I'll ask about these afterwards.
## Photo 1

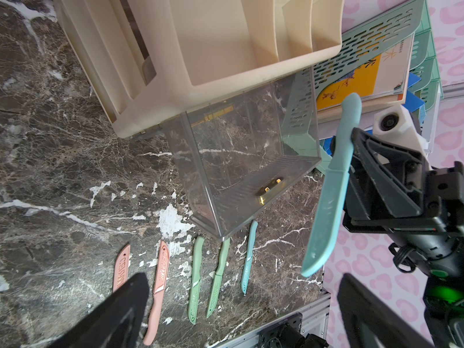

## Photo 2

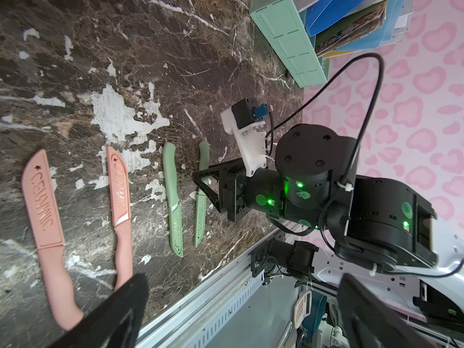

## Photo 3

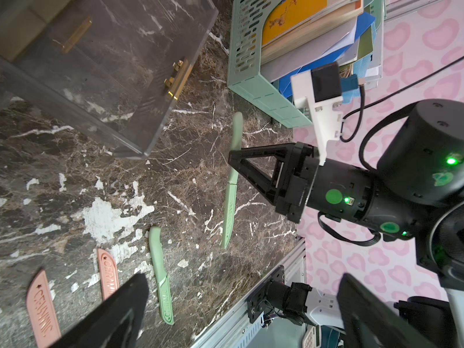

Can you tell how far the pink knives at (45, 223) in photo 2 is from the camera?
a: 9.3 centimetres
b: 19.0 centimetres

b

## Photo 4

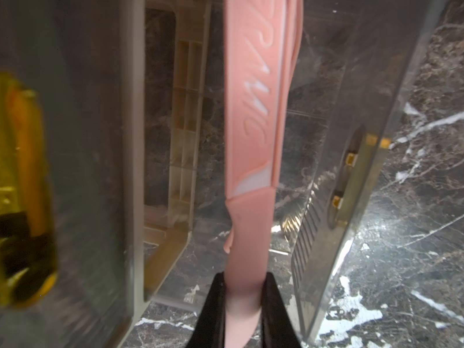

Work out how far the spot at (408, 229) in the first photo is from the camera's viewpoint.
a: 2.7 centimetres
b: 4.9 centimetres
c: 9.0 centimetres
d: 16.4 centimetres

d

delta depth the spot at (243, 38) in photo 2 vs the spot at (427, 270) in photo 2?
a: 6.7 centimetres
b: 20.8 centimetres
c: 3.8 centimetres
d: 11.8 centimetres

b

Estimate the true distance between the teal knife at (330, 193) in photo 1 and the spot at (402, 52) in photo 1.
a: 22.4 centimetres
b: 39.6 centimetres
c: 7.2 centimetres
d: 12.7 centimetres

b

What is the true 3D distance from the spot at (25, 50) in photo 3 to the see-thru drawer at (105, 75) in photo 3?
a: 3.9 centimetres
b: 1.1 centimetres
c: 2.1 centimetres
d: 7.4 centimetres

d

